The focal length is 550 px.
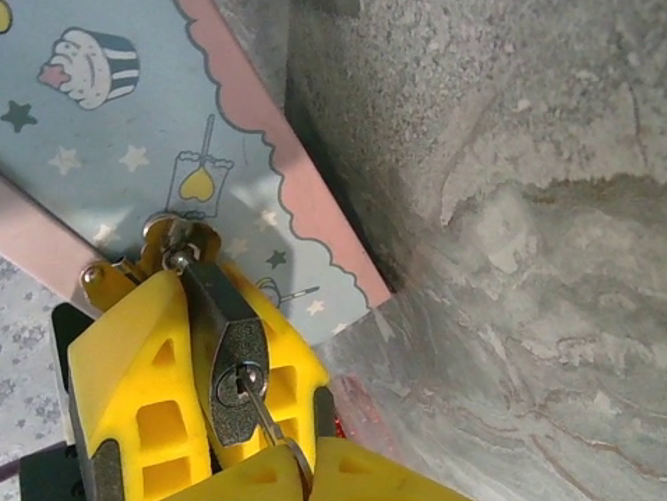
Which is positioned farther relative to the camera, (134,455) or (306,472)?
(134,455)

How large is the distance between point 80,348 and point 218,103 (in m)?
0.069

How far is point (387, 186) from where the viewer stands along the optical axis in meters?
0.167

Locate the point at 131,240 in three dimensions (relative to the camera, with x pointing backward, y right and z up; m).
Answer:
(-0.143, -0.054, 0.003)

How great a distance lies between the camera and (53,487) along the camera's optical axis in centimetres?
15.1

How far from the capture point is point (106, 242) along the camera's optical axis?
14.0cm

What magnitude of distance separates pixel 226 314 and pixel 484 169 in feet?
0.195

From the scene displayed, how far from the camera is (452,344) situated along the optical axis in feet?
0.556

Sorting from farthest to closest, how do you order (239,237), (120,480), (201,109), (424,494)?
(239,237) → (201,109) → (120,480) → (424,494)

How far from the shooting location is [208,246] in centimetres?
14.6

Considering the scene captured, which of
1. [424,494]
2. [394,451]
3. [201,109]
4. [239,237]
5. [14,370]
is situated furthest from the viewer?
[14,370]

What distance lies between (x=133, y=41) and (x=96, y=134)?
2.3 cm

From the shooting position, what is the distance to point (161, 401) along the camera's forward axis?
0.114m

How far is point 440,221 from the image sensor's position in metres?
0.142

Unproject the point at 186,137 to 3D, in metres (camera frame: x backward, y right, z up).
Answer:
(-0.133, -0.036, 0.028)

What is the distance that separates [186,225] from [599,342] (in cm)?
9.9

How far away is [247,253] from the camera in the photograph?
16.3cm

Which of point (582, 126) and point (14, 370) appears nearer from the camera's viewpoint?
point (582, 126)

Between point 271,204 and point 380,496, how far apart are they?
0.099 metres

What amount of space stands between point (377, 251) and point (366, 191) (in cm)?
2.7

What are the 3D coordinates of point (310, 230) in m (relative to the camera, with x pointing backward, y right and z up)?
(-0.169, -0.007, 0.006)

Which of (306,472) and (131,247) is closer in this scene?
(306,472)

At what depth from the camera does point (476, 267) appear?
13.3cm
